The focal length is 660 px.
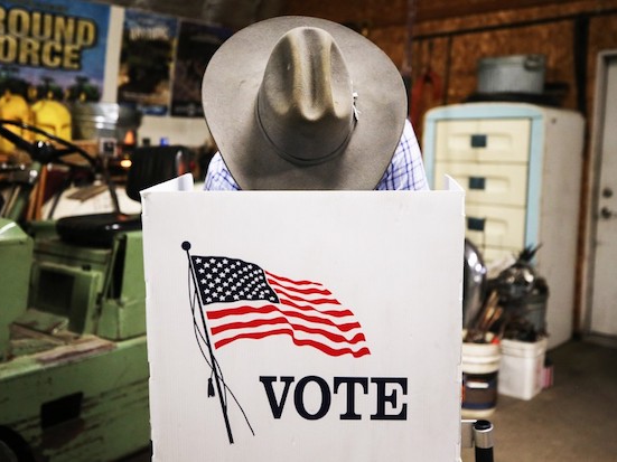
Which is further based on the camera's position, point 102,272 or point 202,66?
point 202,66

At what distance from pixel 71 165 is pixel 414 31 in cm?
357

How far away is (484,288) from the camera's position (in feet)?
6.88

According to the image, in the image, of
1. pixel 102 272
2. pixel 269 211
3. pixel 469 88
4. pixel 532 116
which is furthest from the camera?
pixel 469 88

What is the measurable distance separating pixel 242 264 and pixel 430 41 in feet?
15.7

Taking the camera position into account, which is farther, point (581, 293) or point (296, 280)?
point (581, 293)

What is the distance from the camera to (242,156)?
1.47 m

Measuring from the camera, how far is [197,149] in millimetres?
5930

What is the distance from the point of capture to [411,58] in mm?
5637

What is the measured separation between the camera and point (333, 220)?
115cm

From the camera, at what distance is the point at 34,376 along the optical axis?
2.27 meters

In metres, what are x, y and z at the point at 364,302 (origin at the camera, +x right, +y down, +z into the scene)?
(0.10, 0.13, 1.16)

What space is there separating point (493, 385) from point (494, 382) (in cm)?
2

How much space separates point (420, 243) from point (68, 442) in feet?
5.90

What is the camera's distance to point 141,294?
8.92 ft

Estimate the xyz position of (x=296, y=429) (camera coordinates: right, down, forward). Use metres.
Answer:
(-0.02, 0.35, 1.19)

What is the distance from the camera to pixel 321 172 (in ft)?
4.82

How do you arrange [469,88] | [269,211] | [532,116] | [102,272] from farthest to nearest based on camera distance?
[469,88] > [532,116] > [102,272] > [269,211]

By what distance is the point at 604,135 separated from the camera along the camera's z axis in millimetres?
4745

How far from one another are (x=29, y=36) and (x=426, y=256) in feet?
14.2

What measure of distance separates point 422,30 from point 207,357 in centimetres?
493

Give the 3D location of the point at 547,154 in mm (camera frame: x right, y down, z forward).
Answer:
(1524, -487, 4236)

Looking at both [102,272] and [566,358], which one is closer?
[102,272]
